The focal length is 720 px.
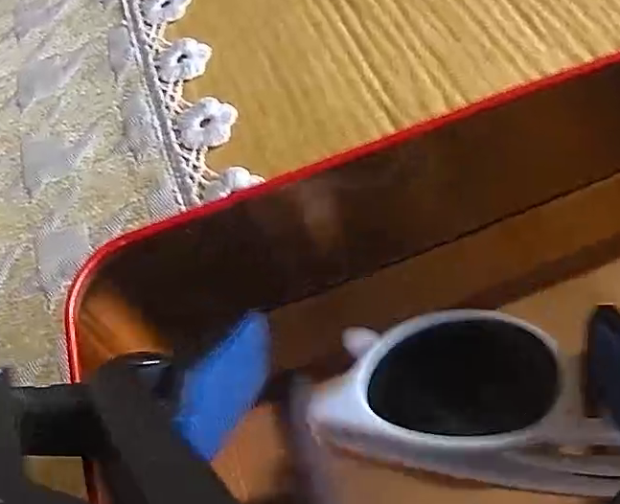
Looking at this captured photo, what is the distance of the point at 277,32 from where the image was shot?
0.253 m

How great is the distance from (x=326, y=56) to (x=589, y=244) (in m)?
0.114

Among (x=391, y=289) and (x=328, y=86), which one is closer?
(x=391, y=289)

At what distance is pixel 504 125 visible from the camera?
14.6 centimetres

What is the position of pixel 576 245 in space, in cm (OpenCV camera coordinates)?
(6.9, -0.1, 17.9)

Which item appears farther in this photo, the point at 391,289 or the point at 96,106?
the point at 96,106

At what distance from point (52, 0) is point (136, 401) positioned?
0.262 m

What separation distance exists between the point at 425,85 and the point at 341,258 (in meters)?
0.081

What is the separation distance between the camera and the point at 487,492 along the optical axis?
0.160 metres

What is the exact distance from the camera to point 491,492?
0.524 ft

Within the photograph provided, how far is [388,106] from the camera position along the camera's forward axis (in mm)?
225

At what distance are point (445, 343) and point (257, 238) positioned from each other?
52 mm

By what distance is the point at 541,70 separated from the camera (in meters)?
0.218

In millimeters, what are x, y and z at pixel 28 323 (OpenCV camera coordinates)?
(-91, 25, 217)

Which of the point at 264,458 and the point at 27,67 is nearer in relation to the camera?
the point at 264,458

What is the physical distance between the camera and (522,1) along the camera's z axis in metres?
0.233

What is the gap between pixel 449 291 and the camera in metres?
0.182
